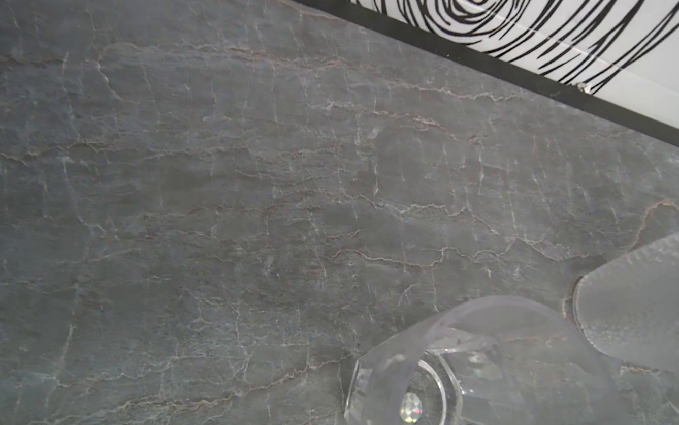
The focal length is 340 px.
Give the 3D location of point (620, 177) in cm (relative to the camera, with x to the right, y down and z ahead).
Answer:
(21.9, -2.5, 25.8)

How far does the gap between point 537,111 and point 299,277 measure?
215mm

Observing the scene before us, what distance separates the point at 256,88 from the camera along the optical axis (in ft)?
0.71

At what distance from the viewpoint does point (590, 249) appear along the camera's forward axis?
0.23 m

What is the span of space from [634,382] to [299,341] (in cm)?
22.1

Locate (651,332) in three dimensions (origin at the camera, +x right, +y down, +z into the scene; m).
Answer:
(0.161, 0.058, 0.162)

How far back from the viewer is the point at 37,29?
20.1 cm

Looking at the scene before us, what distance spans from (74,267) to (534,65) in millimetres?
354

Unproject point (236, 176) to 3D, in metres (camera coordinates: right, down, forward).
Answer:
(-0.057, -0.018, 0.196)

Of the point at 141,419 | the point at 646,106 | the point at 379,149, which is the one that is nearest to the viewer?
the point at 141,419

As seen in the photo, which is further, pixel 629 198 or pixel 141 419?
pixel 629 198

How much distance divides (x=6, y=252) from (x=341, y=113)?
0.593 ft

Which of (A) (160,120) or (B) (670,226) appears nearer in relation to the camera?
(A) (160,120)

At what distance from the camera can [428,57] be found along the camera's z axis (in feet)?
0.83

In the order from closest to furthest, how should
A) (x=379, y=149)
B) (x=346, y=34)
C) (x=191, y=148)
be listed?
(x=191, y=148) → (x=379, y=149) → (x=346, y=34)

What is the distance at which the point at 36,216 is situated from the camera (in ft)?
0.56

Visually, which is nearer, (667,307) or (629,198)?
(667,307)

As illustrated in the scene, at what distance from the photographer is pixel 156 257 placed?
0.17m

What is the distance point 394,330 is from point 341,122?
0.12 metres

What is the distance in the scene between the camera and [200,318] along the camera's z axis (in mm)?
168

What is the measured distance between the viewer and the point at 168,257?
17.5 centimetres

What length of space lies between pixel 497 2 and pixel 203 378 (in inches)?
12.14

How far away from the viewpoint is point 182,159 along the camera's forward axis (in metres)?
0.19
